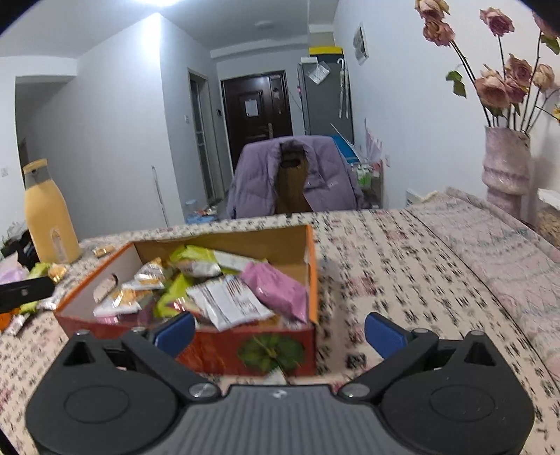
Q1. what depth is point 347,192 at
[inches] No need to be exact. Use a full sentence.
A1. In this image, the depth of point 347,192 is roughly 44 inches.

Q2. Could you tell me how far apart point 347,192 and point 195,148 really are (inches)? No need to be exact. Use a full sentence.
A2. Measured point to point, point 347,192 and point 195,148 are 105 inches apart.

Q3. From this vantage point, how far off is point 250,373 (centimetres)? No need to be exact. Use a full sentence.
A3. The range from the camera to point 250,373 is 23 centimetres.

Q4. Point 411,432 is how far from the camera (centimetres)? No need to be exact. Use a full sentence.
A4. Point 411,432 has a depth from the camera of 4 centimetres.

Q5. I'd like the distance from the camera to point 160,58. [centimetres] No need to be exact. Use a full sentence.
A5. From where the picture was taken, point 160,58 is about 198 centimetres away.

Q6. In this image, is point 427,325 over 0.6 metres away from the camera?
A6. no

